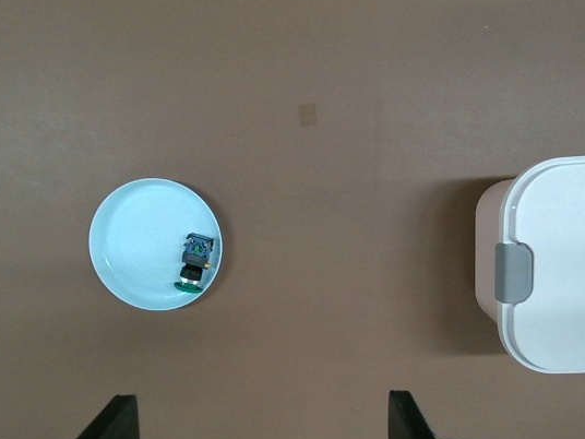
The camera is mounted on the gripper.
The distance from the camera to the spot at x=19, y=299 is 0.606 m.
The camera's distance to the blue plate at x=126, y=257 comes out to 0.599 m.
The estimated depth of the spot at x=405, y=220 from the camera is 0.594 m.
Straight-line distance, the spot at x=405, y=220 to the blue plate at x=126, y=257: 0.399 m.
The photo places the spot at x=479, y=285 at a depth of 0.575 m.
From where the picture was taken, the spot at x=424, y=190 is about 0.591 m away.
